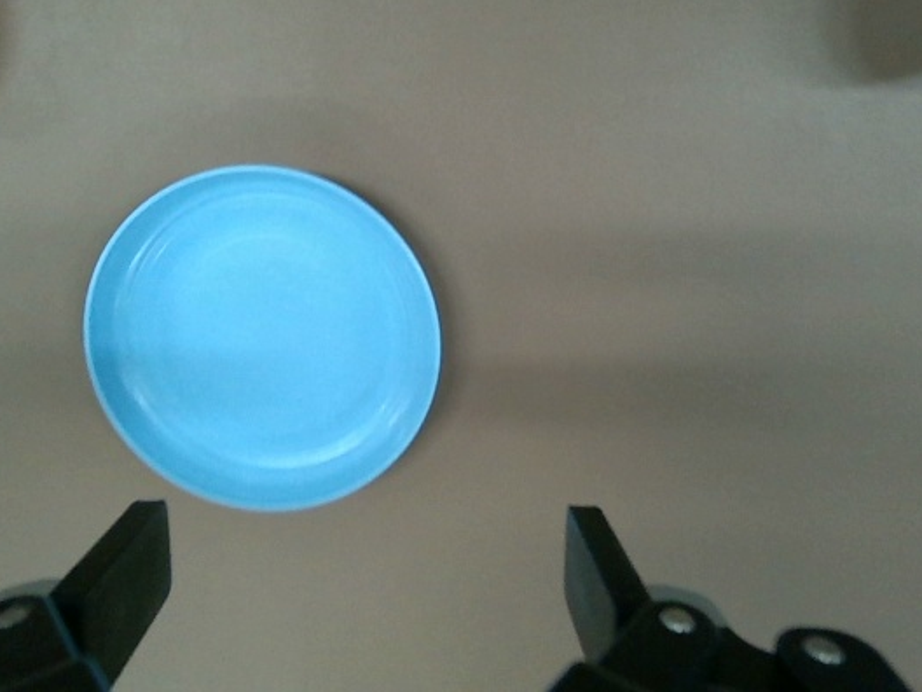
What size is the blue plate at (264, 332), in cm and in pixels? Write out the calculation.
True size ≈ 19.9 cm
Opposite edges: (84, 338), (439, 338)
Size in the image = 439 - 84 = 355 px
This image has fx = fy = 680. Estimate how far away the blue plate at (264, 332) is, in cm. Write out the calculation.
Depth = focal length · true size / size in the image = 680 · 19.9 / 355 = 38.1 cm
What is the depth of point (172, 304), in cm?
38.8
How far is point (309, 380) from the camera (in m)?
0.396
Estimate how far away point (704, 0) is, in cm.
35.5
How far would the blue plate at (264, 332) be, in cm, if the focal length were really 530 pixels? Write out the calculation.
Depth = focal length · true size / size in the image = 530 · 19.9 / 355 = 29.7 cm
